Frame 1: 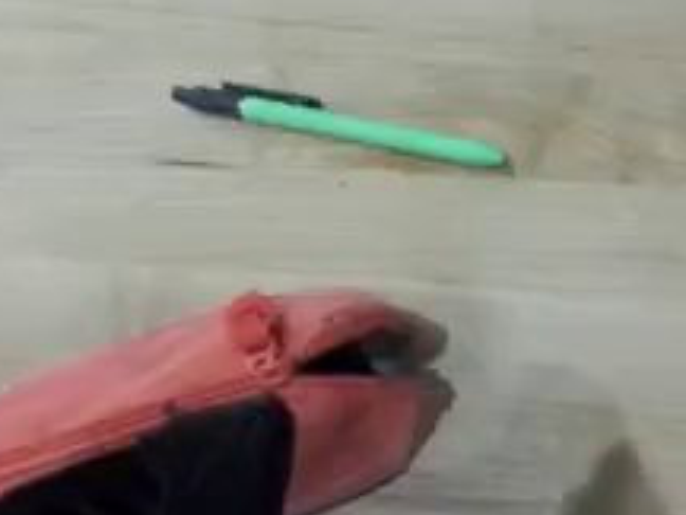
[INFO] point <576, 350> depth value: 45 cm.
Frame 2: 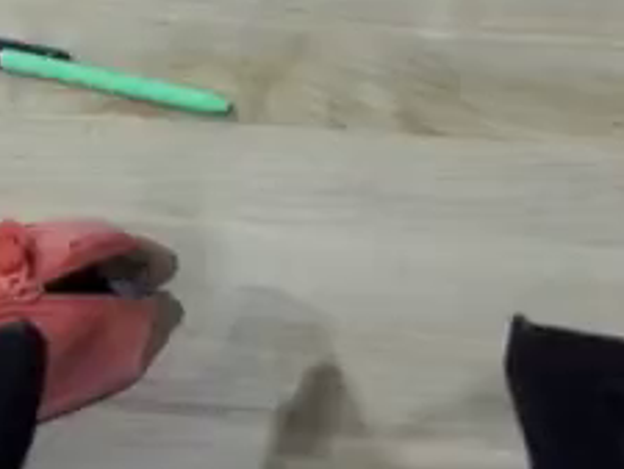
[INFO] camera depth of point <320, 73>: 47 cm.
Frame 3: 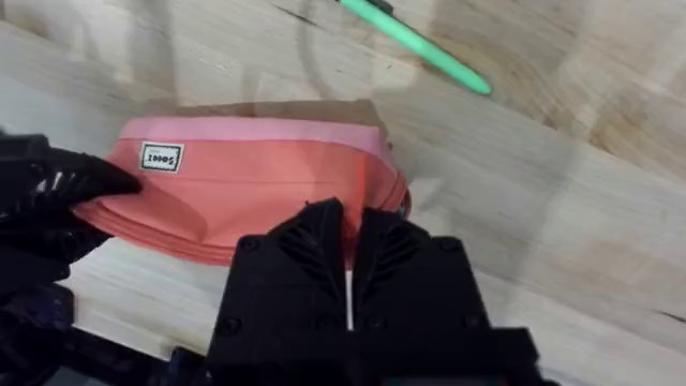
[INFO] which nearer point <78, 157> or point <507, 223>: Point <78, 157>.
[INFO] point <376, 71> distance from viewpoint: 27 cm.
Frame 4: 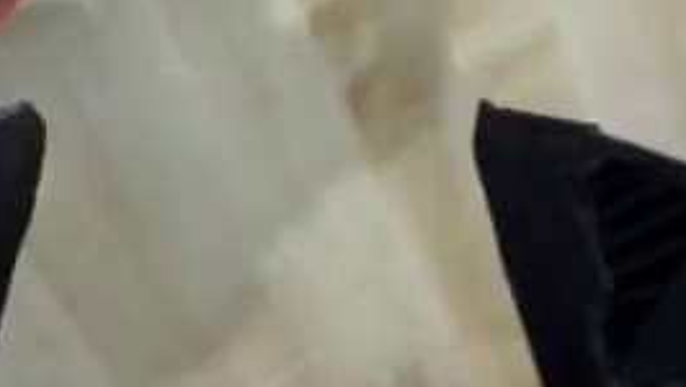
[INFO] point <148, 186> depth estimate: 36 cm.
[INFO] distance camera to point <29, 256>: 36 cm.
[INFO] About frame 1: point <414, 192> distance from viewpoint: 48 cm.
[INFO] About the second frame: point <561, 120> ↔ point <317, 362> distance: 15 cm.
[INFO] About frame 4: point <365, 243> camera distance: 41 cm.
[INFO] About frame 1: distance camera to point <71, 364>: 47 cm.
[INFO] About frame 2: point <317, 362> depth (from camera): 45 cm.
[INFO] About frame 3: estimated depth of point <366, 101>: 28 cm.
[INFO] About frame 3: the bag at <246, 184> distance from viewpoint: 24 cm.
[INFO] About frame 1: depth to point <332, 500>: 44 cm.
